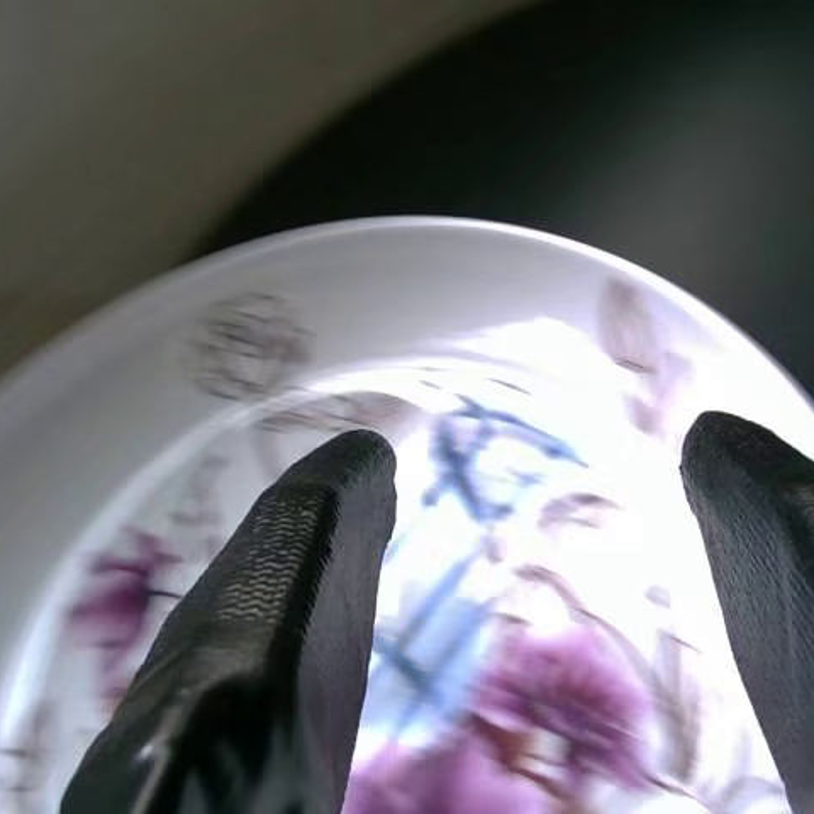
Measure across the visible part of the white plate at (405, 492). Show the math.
Actual size ~ 12.6 cm
Edge pixels: (405, 217), (405, 777)
Size in pixels = 777 - 217 = 560 px
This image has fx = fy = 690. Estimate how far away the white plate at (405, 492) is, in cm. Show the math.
Distance from the camera = focal length * actual size / size in pixels = 690 * 12.6 / 560 = 15.5 cm
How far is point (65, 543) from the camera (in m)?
0.163
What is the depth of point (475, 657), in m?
0.142
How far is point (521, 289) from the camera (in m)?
0.169
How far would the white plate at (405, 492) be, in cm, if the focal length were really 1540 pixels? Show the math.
Distance from the camera = focal length * actual size / size in pixels = 1540 * 12.6 / 560 = 34.6 cm
